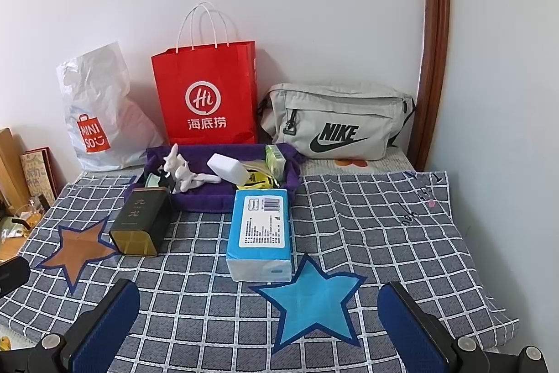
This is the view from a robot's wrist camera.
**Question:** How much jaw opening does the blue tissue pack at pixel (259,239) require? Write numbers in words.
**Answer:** Nine centimetres.

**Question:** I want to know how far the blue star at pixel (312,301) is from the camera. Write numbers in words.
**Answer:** Thirty-seven centimetres.

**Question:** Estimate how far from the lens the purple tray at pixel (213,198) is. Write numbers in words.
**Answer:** Fifty-one centimetres.

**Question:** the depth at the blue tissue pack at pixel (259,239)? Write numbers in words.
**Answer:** Forty centimetres.

